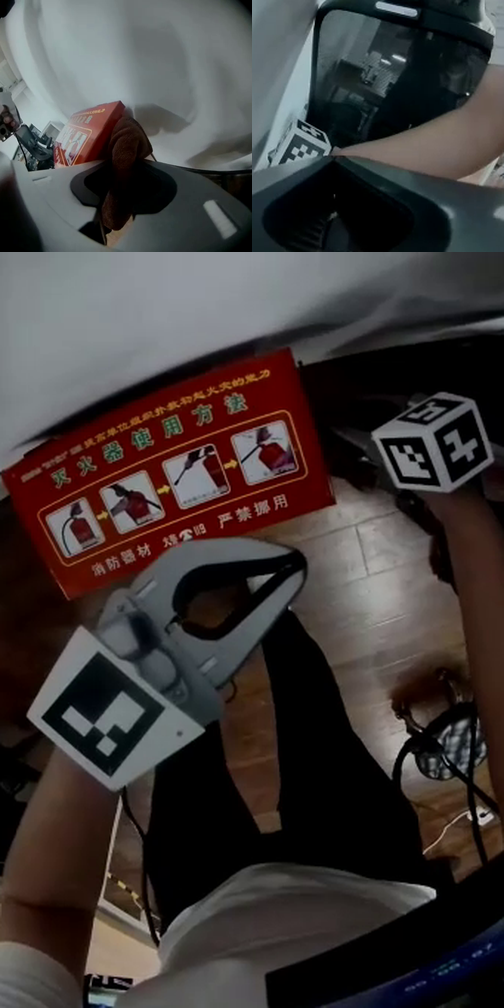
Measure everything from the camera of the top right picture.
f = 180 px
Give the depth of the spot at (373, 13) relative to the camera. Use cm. Around 30.2 cm.
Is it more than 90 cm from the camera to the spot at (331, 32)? Nope.
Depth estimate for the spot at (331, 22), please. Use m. Maybe 0.358 m.
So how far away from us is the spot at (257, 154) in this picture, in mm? Approximately 469 mm.
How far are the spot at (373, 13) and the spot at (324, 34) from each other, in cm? My estimate is 14.2 cm.
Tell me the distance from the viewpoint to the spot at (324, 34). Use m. 0.379 m, roughly.
